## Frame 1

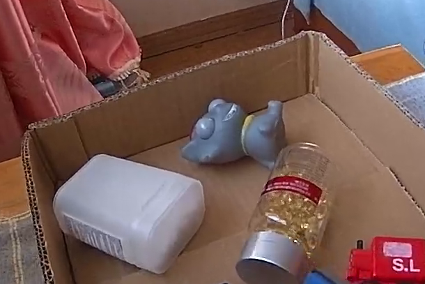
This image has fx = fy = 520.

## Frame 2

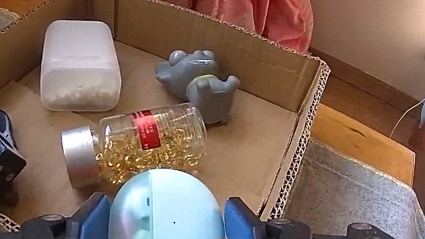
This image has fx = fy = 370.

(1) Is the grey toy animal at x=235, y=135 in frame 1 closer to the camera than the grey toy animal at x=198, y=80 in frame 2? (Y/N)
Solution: N
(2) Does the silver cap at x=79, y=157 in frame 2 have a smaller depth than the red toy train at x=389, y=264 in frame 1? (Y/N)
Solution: Y
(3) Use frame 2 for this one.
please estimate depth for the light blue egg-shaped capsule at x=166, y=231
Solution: 12.1 cm
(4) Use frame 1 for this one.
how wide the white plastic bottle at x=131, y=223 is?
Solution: 6.4 cm
